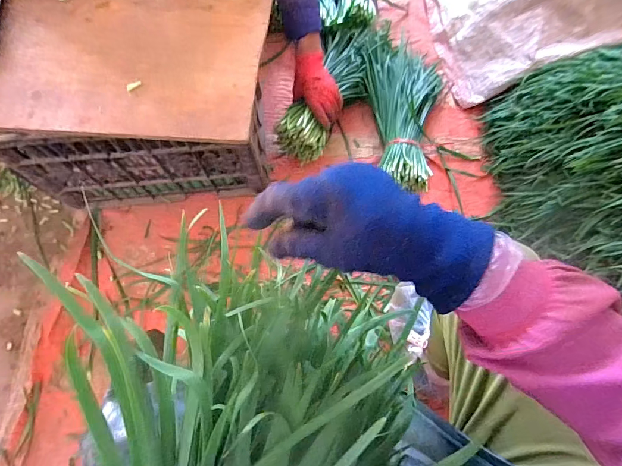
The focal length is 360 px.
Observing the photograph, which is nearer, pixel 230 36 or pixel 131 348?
pixel 131 348

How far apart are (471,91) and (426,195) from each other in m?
0.294

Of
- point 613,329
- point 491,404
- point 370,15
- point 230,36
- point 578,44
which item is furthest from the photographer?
point 370,15

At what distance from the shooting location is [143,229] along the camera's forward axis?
821mm

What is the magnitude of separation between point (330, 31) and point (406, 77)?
242 mm

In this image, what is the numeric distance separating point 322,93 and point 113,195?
20.29 inches

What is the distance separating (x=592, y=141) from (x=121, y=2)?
0.870m

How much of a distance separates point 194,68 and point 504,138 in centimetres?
66.2

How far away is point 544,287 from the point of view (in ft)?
0.711

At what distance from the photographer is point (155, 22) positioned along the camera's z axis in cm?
64.4

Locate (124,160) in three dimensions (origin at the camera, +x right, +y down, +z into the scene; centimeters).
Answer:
(-35.5, -13.8, 70.0)

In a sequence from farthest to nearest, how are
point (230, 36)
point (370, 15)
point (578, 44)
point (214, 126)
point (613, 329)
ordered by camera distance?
1. point (370, 15)
2. point (578, 44)
3. point (230, 36)
4. point (214, 126)
5. point (613, 329)

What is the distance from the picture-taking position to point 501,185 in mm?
792

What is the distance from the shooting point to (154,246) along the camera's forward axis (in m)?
0.811

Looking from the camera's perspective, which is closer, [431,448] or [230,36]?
[431,448]

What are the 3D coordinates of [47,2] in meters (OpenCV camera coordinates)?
(-0.470, -0.414, 0.664)

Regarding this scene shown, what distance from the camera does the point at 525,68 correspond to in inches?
30.85

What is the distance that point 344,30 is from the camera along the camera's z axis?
90.7cm

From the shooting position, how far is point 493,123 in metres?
0.826

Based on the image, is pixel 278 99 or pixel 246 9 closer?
pixel 246 9

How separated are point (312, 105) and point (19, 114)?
1.670 ft

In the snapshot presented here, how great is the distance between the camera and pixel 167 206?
2.741 feet

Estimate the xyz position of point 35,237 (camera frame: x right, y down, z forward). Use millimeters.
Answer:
(-611, 10, 824)
